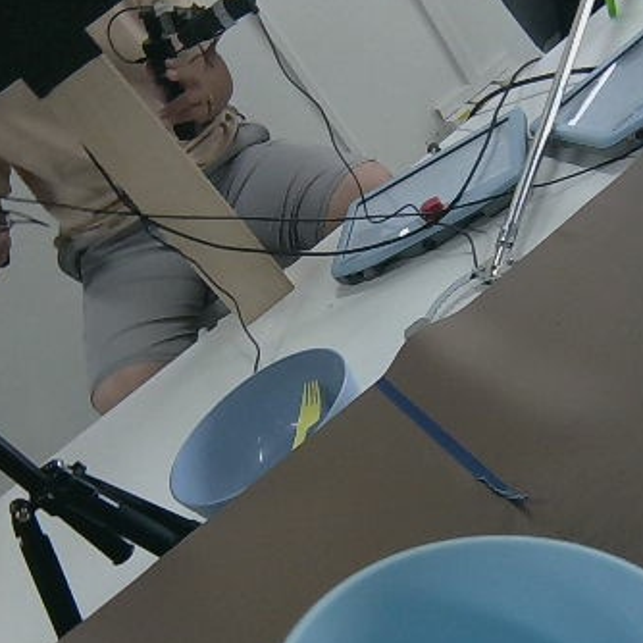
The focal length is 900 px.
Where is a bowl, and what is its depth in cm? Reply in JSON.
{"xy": [245, 434], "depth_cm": 88.2}
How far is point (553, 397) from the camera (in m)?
0.587
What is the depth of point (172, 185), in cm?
119.6
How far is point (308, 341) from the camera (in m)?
1.132
